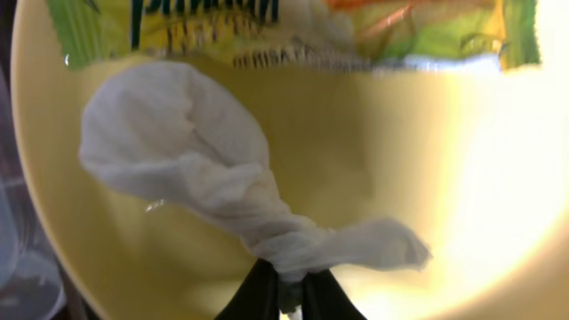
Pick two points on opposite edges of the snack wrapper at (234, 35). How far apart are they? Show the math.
Physical size ~ 13.3 cm
Edges: (59, 35), (534, 35)
Size in the image = 534 - 59 = 475 px
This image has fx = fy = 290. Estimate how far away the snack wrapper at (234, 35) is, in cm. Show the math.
Distance = focal length * physical size / size in the image = 290 * 13.3 / 475 = 8.1 cm
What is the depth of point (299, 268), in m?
0.081
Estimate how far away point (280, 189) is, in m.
0.097
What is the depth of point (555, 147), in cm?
9.7
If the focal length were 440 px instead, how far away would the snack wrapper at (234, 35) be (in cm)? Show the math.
Distance = focal length * physical size / size in the image = 440 * 13.3 / 475 = 12.3 cm
